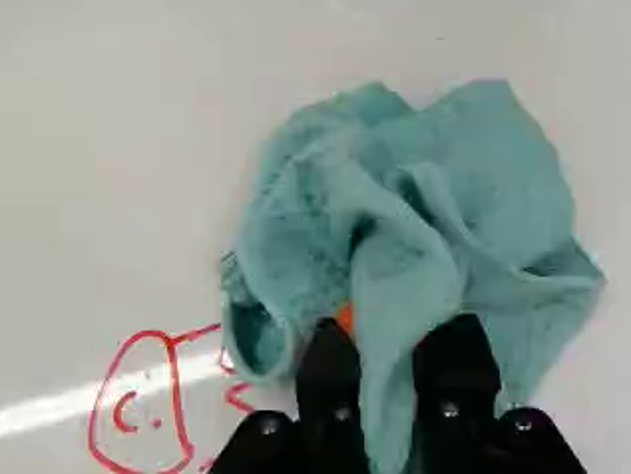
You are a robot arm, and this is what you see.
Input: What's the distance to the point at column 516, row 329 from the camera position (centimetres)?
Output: 18.6
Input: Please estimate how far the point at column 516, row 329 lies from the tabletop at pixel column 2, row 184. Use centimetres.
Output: 25.2
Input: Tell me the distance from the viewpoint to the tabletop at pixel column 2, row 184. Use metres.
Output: 0.260
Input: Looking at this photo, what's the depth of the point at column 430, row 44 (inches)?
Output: 10.7
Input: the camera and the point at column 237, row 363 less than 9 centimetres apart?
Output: no
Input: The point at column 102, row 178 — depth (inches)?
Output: 10.1
